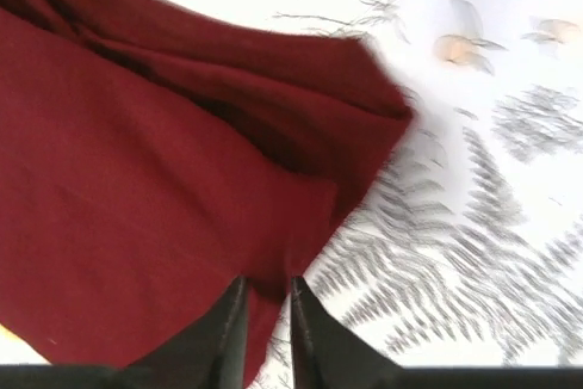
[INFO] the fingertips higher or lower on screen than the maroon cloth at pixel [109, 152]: lower
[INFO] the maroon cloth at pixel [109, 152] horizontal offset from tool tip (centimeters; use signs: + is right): -5.4
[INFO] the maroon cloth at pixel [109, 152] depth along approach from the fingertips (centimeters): 4.0
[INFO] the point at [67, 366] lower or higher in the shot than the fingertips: lower
